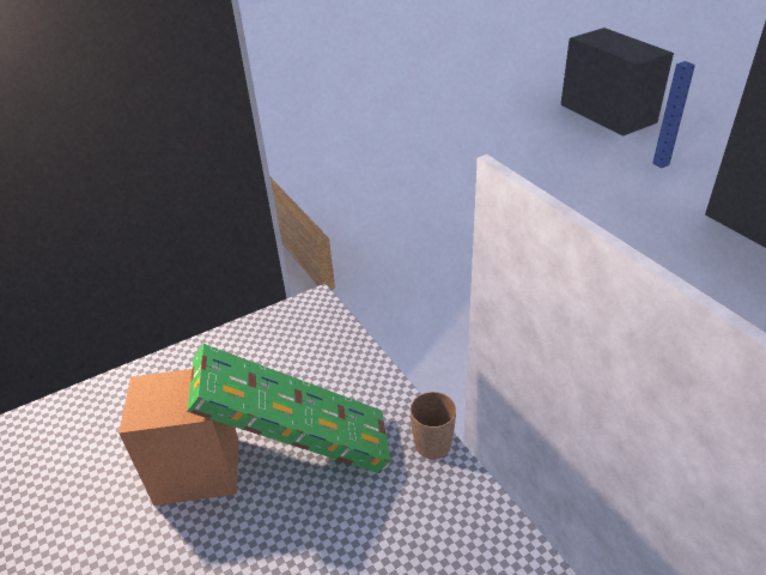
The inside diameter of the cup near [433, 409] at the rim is 5.0 cm.
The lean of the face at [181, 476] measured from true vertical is 0°.
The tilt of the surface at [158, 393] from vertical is 90°.
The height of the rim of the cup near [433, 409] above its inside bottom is 6.0 cm.
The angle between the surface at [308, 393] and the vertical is 51°.
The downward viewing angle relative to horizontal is 40°.
